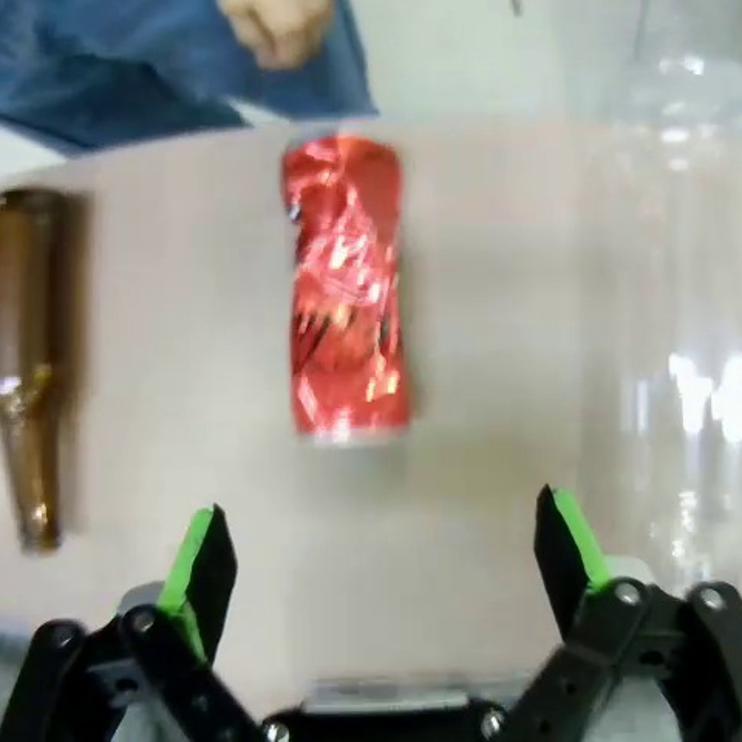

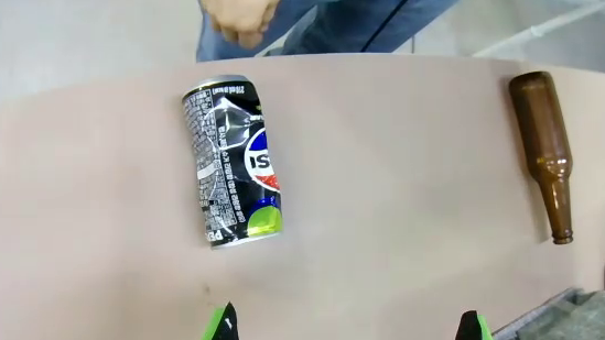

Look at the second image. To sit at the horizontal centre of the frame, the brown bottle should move left.
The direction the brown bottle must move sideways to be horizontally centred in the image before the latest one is right.
